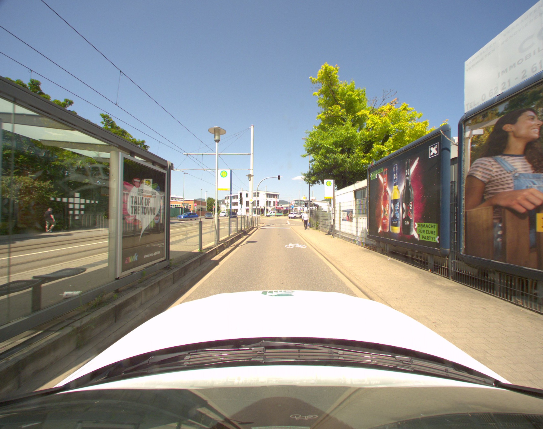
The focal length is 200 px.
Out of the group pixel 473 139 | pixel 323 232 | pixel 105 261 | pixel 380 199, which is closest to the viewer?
pixel 473 139

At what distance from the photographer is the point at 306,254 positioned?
734cm

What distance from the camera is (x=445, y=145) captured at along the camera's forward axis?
16.2ft

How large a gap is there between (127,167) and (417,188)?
633 cm

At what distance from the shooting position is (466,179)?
12.7ft

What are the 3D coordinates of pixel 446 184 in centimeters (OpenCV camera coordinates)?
(366, -62, 435)

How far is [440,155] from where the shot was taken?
14.5 feet

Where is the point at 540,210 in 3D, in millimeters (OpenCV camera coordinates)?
(3643, -42, 2793)

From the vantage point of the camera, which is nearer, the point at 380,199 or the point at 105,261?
the point at 105,261

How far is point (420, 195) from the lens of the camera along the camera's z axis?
513 centimetres

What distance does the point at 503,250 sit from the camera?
127 inches

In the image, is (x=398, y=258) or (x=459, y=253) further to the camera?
(x=398, y=258)

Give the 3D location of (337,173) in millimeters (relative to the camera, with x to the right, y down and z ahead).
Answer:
(4874, -3121, 15987)

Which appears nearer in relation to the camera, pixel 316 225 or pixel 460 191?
pixel 460 191

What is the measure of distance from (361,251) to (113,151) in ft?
25.0

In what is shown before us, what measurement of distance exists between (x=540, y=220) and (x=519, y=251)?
51 cm

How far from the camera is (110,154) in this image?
298 centimetres

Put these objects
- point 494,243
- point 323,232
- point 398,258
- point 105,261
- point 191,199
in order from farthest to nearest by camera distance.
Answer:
1. point 191,199
2. point 323,232
3. point 398,258
4. point 105,261
5. point 494,243

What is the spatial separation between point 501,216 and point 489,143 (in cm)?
126

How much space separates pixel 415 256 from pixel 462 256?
1.49 meters

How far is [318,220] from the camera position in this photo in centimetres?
1778

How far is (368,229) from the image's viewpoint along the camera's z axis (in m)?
8.04

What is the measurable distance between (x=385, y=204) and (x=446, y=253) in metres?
2.67
